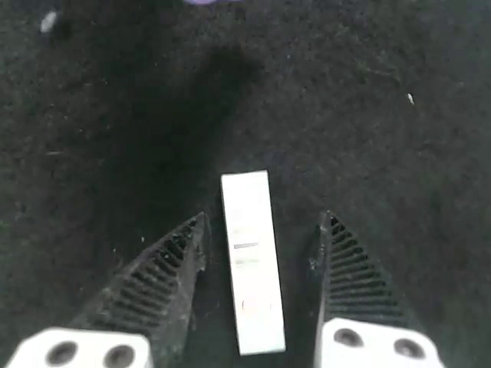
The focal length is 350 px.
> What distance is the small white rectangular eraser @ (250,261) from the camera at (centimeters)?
~12.5 cm
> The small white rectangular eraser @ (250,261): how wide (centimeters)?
~1.7 cm
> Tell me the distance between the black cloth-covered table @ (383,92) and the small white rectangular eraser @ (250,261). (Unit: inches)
~3.6 in
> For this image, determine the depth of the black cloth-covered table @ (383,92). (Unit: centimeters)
~14.9 cm
